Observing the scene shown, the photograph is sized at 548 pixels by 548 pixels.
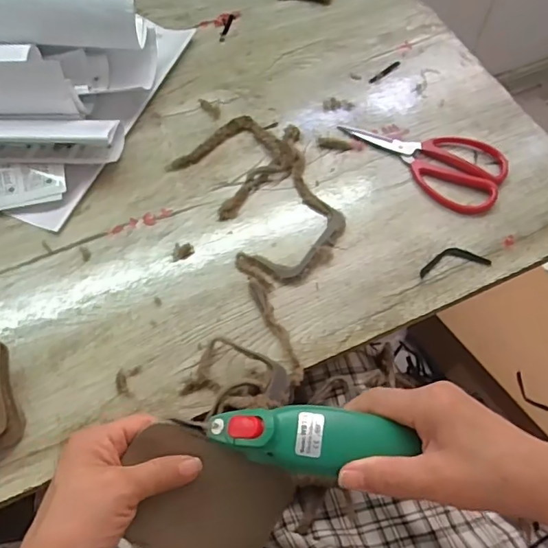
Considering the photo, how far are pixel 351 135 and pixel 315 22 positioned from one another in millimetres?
218

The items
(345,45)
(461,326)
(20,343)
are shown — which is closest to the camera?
(20,343)

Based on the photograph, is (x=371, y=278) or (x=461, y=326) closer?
(x=371, y=278)

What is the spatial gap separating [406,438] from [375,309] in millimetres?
194

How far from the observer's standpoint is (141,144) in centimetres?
59.5

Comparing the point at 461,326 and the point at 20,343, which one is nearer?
the point at 20,343

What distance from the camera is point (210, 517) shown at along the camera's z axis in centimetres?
34.1

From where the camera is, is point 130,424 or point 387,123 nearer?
point 130,424

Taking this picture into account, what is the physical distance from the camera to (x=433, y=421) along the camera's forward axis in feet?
0.994

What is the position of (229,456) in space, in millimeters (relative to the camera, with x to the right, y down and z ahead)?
(-30, 124, 346)

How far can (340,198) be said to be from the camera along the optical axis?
0.562 meters

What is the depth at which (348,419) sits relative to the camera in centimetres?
32.2

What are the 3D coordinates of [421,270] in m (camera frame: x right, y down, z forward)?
(0.150, -0.003, 0.517)

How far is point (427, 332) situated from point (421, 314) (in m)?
0.550

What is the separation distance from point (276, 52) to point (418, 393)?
0.526m

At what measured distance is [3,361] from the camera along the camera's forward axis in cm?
43.0

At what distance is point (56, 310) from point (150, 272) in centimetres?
9.5

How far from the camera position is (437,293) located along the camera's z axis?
0.508 metres

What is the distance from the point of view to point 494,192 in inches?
22.00

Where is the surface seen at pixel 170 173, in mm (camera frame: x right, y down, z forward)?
(-117, -114, 578)

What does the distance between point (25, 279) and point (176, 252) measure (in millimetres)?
152

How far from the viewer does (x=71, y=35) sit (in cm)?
55.6

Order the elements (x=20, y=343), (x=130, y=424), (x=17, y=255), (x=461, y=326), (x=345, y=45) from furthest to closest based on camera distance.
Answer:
(x=461, y=326), (x=345, y=45), (x=17, y=255), (x=20, y=343), (x=130, y=424)
